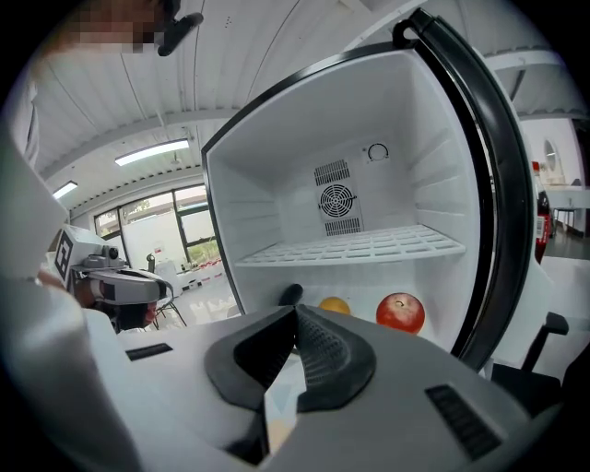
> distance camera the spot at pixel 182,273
104.6 in
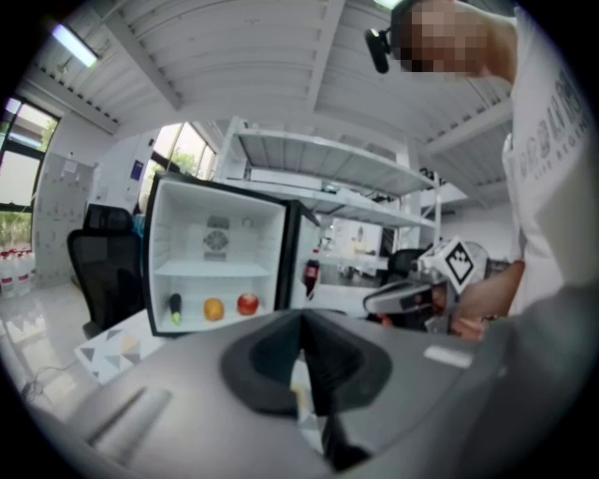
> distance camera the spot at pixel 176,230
17.0 in
